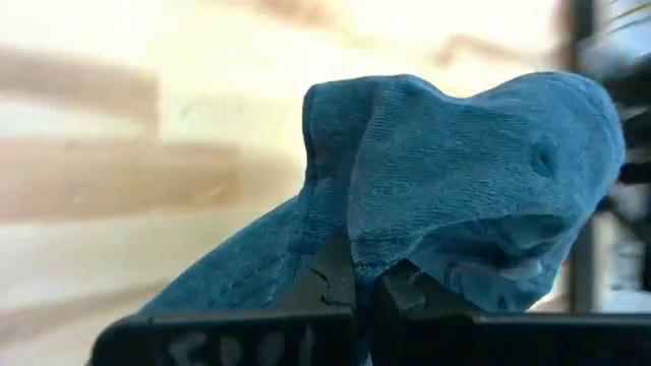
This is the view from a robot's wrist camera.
What's the camera depth reading for the point at x=390, y=72? Approx. 0.354 meters
Tell me if the point at x=102, y=126 is beyond 0.13 meters from the camera. Yes
depth check: the blue hat located at x=459, y=174 beyond the point at x=284, y=37? No
ok so the point at x=408, y=297 and the point at x=196, y=114, which one is further away from the camera in this shot The point at x=196, y=114
Checking: how far is the point at x=84, y=286 from my camera right now? Approx. 0.209 meters
